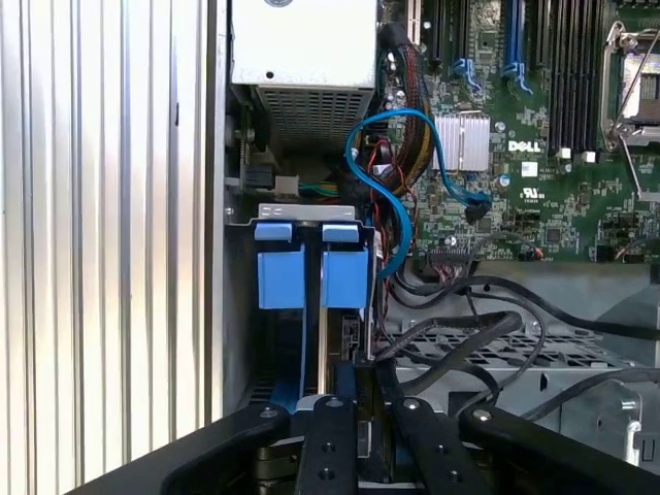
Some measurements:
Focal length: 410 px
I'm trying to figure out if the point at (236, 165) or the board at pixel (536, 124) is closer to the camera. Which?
Looks like the point at (236, 165).

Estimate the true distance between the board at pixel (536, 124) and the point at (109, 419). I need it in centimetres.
approx 42.3 cm

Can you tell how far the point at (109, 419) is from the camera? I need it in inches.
Around 13.2 in.

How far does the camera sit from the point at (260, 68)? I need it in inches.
The point at (260, 68) sits about 6.8 in away.

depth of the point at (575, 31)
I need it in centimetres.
Depth: 32.0 cm.

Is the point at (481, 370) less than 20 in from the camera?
yes

